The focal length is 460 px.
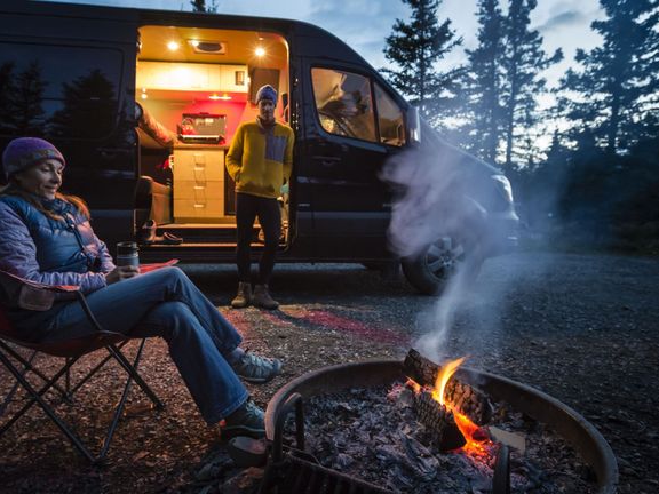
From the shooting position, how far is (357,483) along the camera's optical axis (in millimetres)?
1182

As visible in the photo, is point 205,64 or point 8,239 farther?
point 205,64

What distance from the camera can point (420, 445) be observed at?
5.51 feet

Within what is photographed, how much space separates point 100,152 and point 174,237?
1106 mm

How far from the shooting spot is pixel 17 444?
1.81m

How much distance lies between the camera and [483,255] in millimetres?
5310

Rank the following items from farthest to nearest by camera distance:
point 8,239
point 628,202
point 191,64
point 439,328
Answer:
point 628,202 → point 191,64 → point 439,328 → point 8,239

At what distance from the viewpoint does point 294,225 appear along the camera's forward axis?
4.56 m

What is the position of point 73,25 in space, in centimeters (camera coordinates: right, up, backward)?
(-229, 198, -392)

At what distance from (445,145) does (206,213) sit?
11.4 feet

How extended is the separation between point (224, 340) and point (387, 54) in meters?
22.8

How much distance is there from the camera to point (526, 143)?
26357mm

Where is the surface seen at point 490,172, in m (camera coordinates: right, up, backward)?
(1.80, 0.84, -5.33)

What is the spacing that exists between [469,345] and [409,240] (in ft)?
5.62

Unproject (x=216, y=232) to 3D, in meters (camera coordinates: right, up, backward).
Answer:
(-1.23, 0.16, -4.90)

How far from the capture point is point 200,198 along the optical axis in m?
6.60

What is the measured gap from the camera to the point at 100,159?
3.99 m

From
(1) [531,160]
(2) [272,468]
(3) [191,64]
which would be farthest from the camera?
(1) [531,160]

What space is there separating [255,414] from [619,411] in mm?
1824

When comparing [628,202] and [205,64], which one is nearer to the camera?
[205,64]

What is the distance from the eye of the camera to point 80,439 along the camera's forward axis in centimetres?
187

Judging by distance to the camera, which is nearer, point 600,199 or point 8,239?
point 8,239

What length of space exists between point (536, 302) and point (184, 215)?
4.65m
